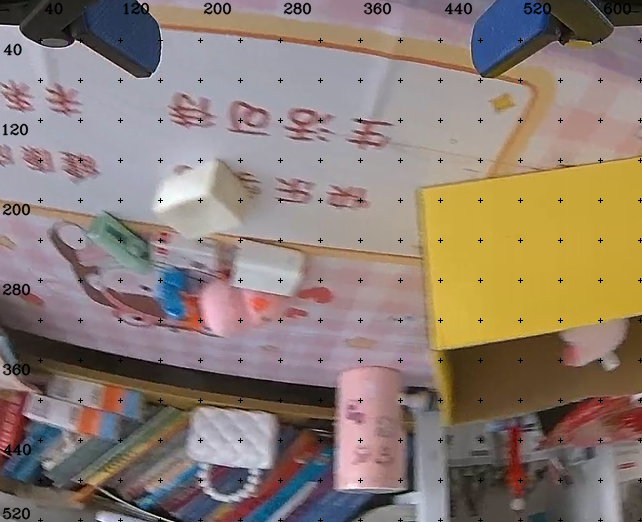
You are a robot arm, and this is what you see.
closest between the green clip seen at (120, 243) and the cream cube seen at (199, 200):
cream cube
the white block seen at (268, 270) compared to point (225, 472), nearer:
white block seen at (268, 270)
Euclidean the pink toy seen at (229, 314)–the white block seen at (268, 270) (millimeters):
61
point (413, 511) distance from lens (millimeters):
688
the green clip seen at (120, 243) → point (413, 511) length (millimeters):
581
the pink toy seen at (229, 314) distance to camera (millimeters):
425
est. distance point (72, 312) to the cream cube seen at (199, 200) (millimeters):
357
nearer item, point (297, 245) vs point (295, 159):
point (295, 159)
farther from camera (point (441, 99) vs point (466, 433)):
point (466, 433)
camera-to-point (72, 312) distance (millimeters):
566
